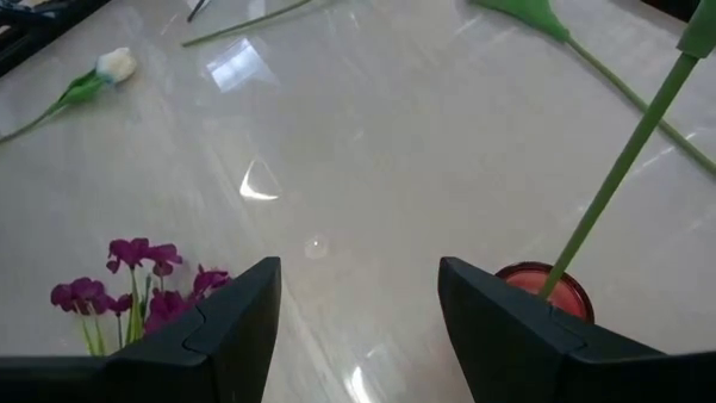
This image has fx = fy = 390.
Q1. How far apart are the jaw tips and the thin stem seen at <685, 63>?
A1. 10.2 centimetres

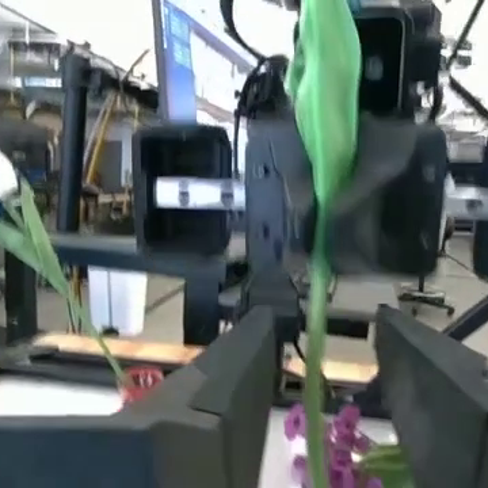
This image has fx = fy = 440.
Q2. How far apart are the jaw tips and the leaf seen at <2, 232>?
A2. 34.3 centimetres

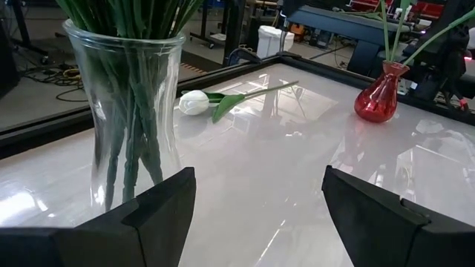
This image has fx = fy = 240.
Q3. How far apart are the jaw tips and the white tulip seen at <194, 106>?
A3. 23.4 centimetres

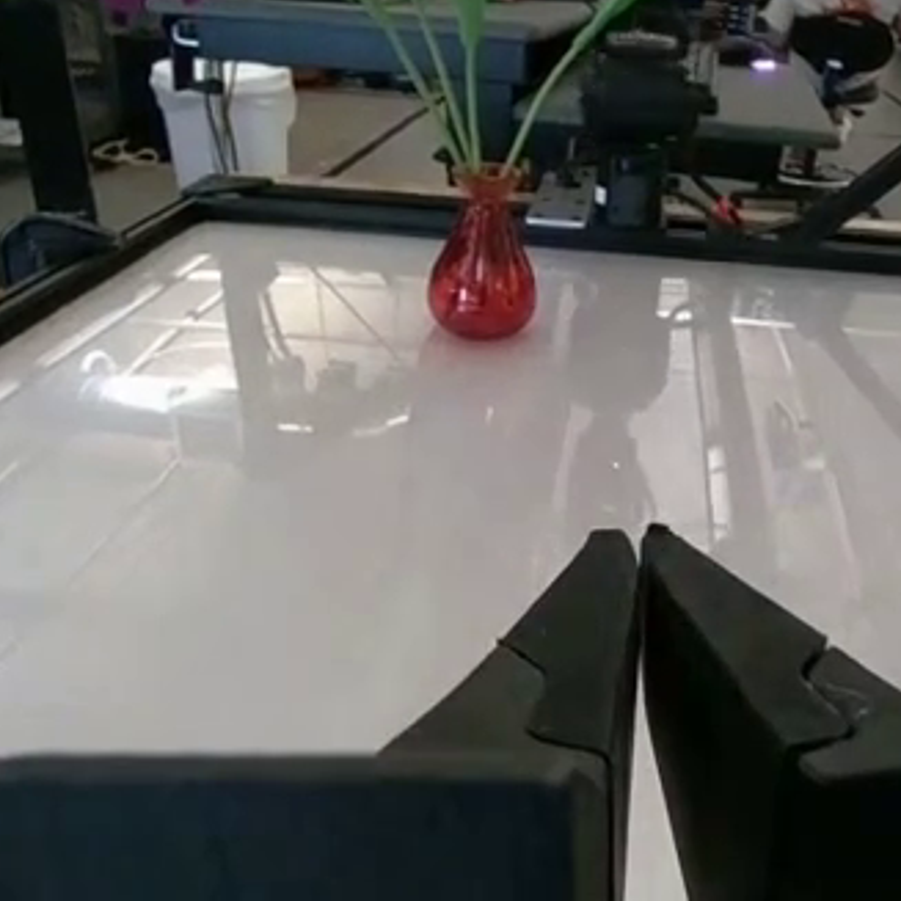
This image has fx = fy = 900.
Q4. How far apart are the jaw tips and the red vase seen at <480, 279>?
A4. 44.8 centimetres

